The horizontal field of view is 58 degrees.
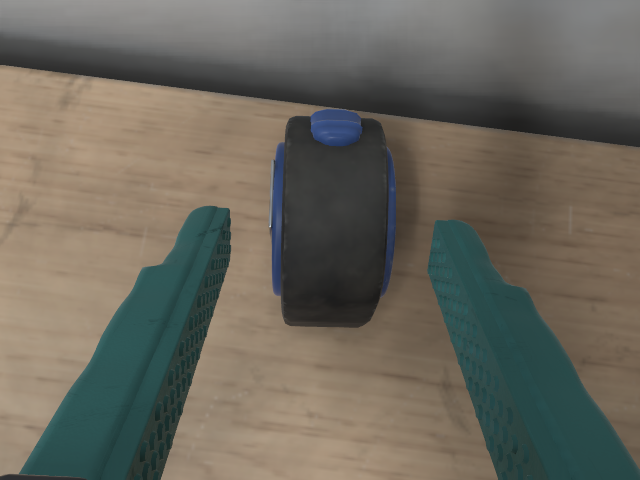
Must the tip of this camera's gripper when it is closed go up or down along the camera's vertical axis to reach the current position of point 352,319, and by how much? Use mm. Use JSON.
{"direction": "down", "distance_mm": 27}

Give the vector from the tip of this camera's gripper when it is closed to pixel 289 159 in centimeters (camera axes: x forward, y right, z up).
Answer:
(0.6, -1.2, 2.4)

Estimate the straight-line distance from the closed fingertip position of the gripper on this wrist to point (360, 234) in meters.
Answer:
0.01

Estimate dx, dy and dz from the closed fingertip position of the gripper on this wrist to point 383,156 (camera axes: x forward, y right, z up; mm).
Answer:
(8, 16, 25)

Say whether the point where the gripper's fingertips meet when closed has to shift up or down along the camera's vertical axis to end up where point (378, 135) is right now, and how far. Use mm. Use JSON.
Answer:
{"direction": "up", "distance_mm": 32}

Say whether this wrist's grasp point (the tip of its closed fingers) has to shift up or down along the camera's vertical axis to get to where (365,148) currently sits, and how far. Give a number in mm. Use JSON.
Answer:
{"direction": "up", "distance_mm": 28}

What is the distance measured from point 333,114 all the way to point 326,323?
0.07 meters

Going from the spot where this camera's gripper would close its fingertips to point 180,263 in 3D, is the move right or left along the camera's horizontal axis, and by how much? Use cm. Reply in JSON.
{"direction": "left", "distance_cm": 3.5}

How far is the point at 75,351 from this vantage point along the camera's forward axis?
8.78 inches

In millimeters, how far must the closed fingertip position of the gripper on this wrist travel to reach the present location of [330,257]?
7

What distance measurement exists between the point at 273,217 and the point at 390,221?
0.04 m

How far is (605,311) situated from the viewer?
0.765 feet

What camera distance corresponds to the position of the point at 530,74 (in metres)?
0.24

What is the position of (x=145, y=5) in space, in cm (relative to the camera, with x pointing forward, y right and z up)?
(22.2, -6.7, 9.0)

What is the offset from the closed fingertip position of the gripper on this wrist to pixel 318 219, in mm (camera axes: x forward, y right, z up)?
(2, -4, 6)

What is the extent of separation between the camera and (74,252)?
0.23 meters

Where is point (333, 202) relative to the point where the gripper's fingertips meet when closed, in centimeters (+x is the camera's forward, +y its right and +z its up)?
(0.3, 0.1, 1.1)

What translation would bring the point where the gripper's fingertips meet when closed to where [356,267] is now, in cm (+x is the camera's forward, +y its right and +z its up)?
(0.6, 0.8, -0.8)

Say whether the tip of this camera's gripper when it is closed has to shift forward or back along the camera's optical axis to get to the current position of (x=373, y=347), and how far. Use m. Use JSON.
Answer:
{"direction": "forward", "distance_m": 0.059}
